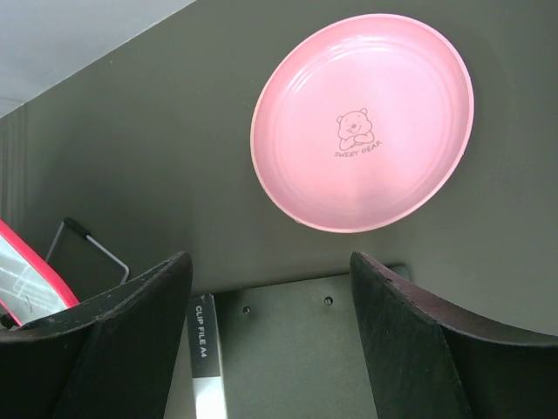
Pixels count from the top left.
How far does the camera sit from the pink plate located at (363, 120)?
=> Roughly 317 millimetres.
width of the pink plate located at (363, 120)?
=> Maybe 196 millimetres.
